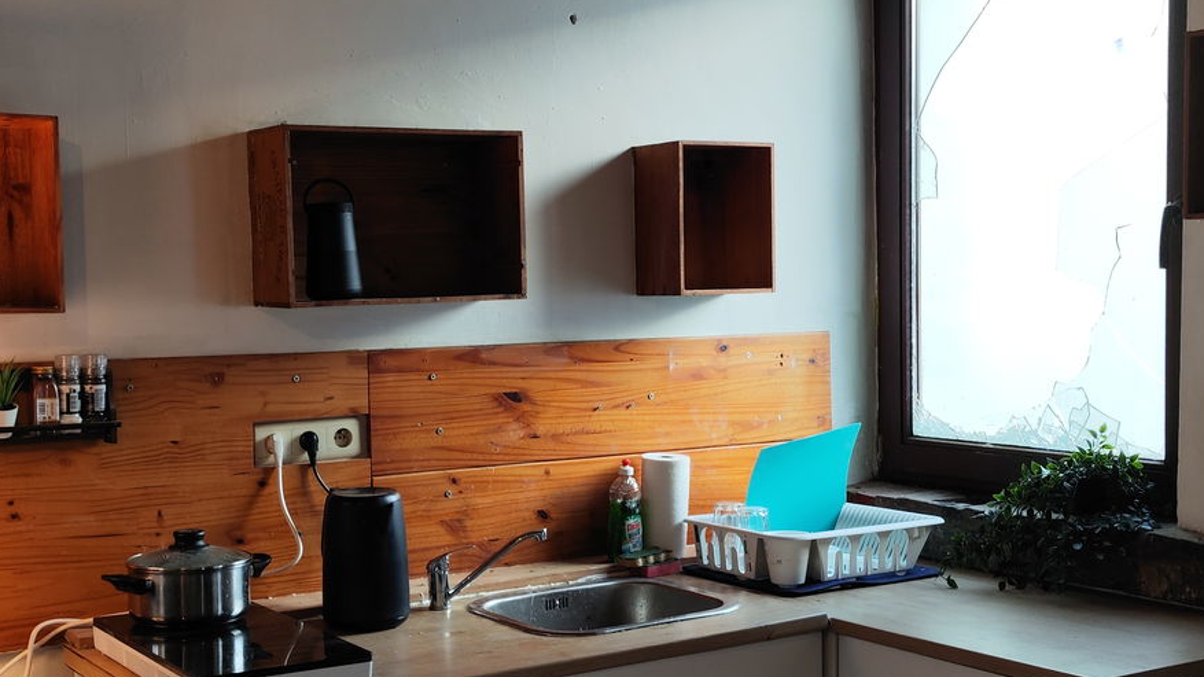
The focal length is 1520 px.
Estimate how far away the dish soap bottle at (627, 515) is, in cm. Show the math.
Edges: (625, 459), (625, 557)
Physical size ~ 21.8 cm
Size in the image = 557 - 459 = 98 px
Depth = focal length * physical size / size in the image = 1520 * 21.8 / 98 = 338.1 cm
